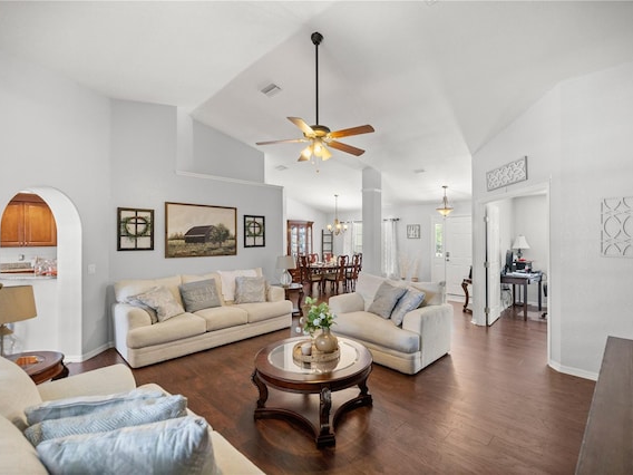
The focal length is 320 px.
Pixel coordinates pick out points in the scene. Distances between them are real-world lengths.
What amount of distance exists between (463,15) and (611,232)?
92.9 inches

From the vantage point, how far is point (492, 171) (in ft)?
14.8

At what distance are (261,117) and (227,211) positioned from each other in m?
1.62

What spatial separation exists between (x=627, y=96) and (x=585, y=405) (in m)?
2.69

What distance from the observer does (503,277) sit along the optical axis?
555 centimetres

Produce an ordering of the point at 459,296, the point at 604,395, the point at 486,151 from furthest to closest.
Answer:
1. the point at 459,296
2. the point at 486,151
3. the point at 604,395

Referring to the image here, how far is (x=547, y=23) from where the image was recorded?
7.95 feet

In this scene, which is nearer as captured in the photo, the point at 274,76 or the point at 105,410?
the point at 105,410

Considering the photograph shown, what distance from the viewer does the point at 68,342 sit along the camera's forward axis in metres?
3.90

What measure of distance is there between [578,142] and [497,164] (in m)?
1.33

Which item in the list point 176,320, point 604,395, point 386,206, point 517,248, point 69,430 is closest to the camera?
point 69,430

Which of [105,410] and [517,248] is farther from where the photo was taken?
[517,248]

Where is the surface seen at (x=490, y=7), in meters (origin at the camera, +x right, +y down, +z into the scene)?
(1.34, -1.76, 2.43)

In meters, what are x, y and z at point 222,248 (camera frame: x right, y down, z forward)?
(-1.55, 0.17, 5.45)

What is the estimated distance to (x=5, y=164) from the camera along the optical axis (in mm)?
3028

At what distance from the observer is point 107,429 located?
1122mm

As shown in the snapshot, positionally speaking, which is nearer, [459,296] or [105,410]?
[105,410]

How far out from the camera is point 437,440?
86.5 inches

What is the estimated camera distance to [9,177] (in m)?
3.06

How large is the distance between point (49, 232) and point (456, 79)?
6651 mm

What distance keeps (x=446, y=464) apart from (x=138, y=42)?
14.0 feet

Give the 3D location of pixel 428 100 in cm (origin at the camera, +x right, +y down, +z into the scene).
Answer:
(140, -170, 398)

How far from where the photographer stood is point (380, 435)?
228 cm
